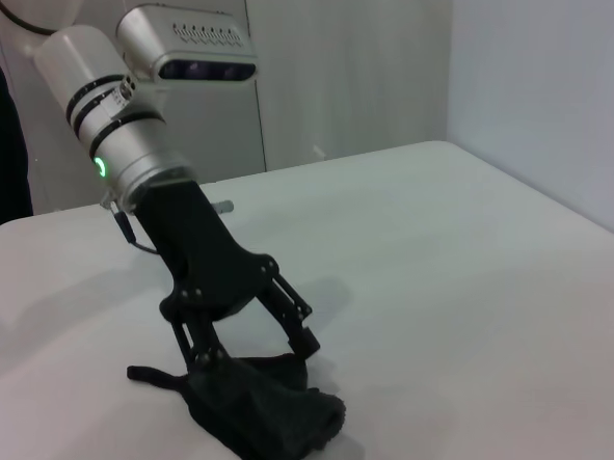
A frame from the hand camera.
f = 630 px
Which is farther out, the rag near (264,417) or pixel (48,153)? Answer: Pixel (48,153)
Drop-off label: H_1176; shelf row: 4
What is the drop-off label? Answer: H_1176
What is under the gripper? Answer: A dark, crumpled cloth is under the gripper, on a white surface.
Work out how far pixel (345,84) is from the rag near (264,417). A rough figure will do. Don't use digits. Answer: One thousand one hundred seventy-four millimetres
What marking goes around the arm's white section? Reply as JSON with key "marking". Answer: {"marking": "black bands"}
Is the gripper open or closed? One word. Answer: Open
